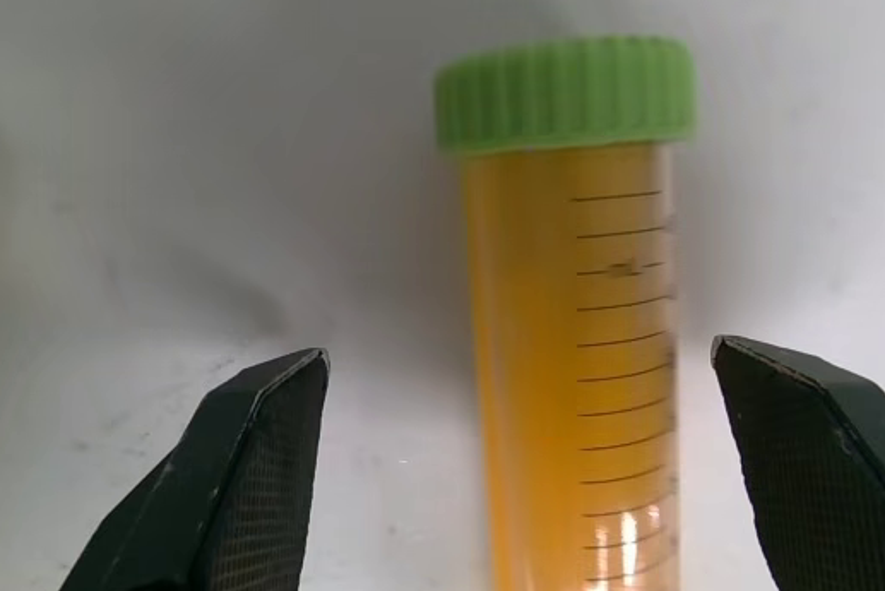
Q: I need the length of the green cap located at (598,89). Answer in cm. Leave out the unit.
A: 3.3
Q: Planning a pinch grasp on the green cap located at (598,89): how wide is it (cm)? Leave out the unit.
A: 1.2
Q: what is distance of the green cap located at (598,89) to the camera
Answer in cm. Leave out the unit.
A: 7.9
